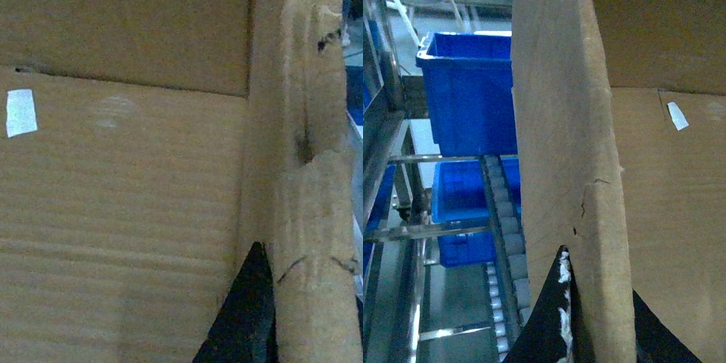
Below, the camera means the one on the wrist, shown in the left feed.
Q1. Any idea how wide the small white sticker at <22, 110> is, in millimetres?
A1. Roughly 16 mm.

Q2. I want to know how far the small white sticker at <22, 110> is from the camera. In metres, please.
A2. Roughly 0.279 m.

